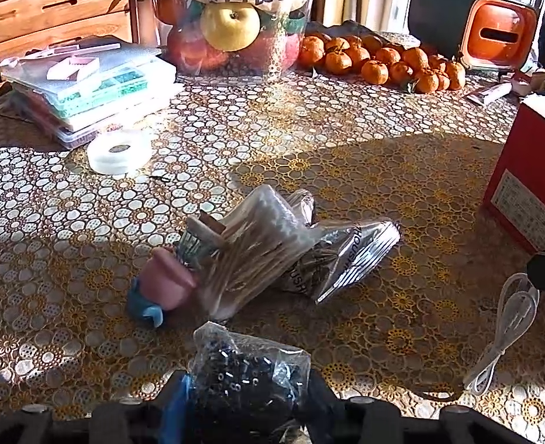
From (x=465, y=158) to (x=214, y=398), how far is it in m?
0.40

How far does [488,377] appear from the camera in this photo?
0.791 feet

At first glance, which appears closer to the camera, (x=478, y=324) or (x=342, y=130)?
(x=478, y=324)

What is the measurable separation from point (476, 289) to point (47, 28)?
153.7 cm

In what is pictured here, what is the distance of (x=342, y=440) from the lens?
0.09 m

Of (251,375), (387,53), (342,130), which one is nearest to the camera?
(251,375)

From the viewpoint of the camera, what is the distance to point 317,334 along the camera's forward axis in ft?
0.85

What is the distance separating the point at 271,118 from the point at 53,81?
233mm

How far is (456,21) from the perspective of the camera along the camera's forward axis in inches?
22.93

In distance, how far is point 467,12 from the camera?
21.88 inches

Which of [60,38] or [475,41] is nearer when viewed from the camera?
[475,41]

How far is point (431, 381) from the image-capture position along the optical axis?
0.24m

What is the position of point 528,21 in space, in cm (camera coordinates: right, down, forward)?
(43.8, -35.5, 60.1)

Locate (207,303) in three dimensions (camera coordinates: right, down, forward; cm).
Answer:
(-3.7, 4.6, 24.5)

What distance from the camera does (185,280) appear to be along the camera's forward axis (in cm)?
24.3

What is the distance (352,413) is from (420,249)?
24.6cm

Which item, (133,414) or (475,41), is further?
(475,41)

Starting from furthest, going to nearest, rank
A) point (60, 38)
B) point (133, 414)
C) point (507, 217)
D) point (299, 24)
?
point (60, 38), point (299, 24), point (507, 217), point (133, 414)

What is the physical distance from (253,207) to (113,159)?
177 millimetres

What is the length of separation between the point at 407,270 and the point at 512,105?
0.45m

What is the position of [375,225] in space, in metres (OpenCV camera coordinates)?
(0.068, 0.001, 0.286)

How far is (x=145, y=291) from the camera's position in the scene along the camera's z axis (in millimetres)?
244

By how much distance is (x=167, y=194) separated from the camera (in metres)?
0.35
